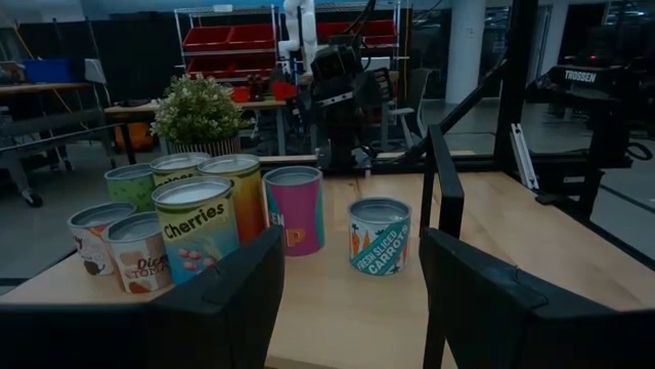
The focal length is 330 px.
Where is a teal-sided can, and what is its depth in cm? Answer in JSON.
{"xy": [194, 200], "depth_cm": 27.1}
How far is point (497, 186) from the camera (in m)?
0.670
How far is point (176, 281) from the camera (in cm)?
30.2
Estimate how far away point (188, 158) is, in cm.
39.6
